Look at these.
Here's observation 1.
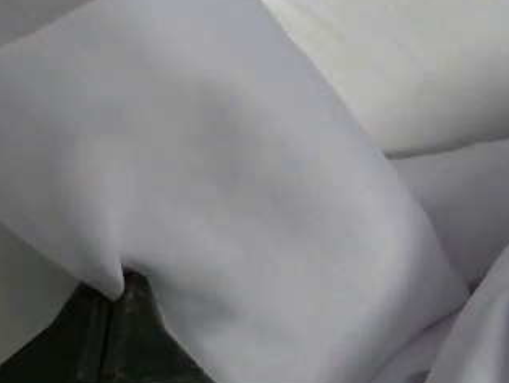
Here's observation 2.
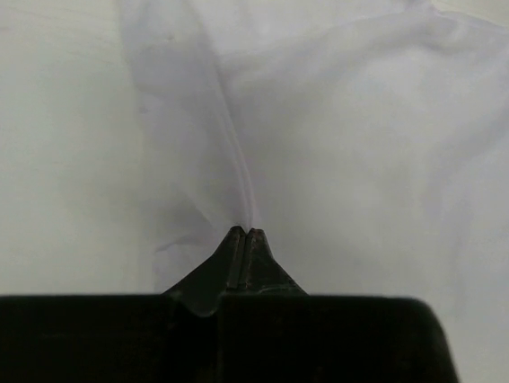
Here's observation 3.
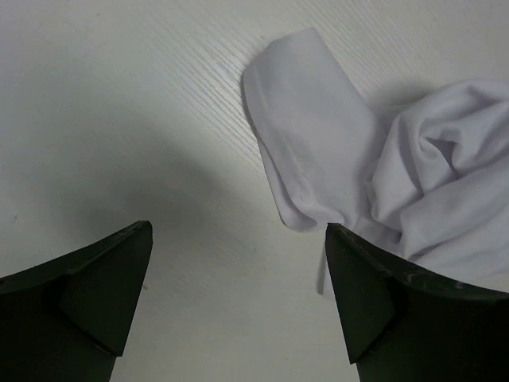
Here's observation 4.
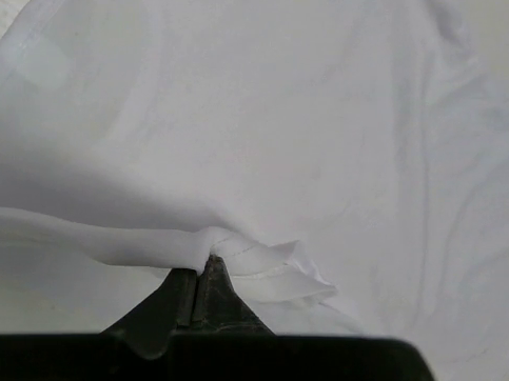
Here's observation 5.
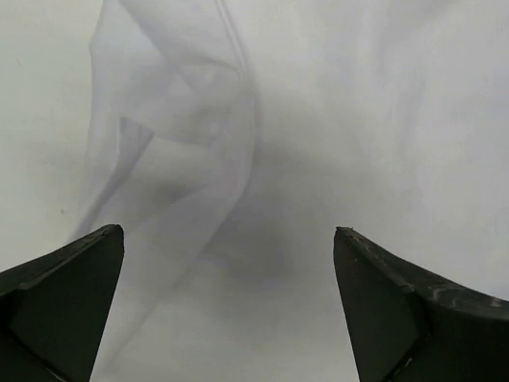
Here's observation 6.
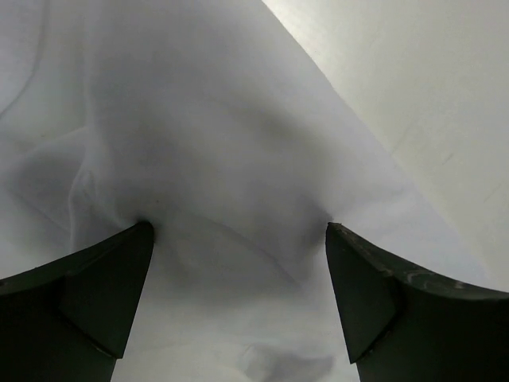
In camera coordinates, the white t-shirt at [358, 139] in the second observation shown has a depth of 0.175 m.
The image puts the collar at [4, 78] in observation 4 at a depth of 0.222 m.
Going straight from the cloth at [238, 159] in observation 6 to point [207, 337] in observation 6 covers 0.115 m.
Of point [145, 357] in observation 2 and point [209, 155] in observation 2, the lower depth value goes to point [145, 357] in observation 2.
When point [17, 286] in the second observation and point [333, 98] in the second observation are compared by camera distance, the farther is point [17, 286] in the second observation.
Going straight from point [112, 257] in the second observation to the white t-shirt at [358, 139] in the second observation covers 0.146 m.
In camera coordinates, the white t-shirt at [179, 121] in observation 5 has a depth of 0.208 m.
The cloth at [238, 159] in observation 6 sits 0.138 m from the camera.
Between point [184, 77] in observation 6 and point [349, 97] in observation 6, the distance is 0.070 m.
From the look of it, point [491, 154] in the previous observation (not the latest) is 0.209 m from the camera.
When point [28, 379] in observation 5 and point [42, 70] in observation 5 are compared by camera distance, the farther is point [42, 70] in observation 5.
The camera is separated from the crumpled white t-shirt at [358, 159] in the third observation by 0.259 m.
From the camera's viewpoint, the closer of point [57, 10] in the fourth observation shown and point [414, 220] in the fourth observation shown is point [57, 10] in the fourth observation shown.
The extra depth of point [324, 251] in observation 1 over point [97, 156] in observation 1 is 0.022 m.
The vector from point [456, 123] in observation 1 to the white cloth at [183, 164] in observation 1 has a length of 0.078 m.
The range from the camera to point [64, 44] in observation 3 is 0.223 m.
